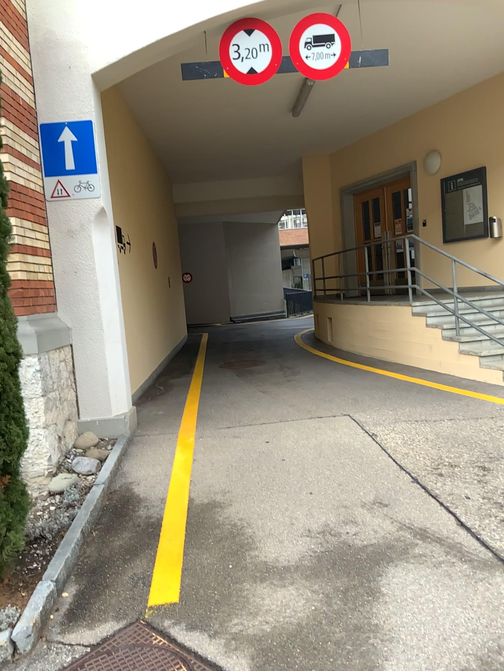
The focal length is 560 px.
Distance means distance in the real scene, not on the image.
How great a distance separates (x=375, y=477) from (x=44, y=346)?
9.55ft

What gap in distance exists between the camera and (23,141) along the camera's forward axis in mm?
4383

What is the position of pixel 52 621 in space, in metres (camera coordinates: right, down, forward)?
(-0.95, 1.41, 2.68)

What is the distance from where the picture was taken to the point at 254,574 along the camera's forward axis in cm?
292

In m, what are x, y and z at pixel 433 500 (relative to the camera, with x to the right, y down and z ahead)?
(1.16, 1.10, 3.55)

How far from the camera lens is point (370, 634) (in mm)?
2377

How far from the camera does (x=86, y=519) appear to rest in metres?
3.63

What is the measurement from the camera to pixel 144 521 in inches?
143

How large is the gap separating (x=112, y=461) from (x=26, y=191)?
7.57 ft

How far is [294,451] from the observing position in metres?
4.67

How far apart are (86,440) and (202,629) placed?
9.08ft

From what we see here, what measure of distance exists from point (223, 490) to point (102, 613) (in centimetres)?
142

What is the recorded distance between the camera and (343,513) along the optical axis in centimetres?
350

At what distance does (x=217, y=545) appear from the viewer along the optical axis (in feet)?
10.7

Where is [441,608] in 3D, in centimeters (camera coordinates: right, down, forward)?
(85, 125, 250)

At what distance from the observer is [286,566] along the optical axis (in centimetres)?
297

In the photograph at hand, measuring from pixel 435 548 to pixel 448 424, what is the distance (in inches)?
82.8
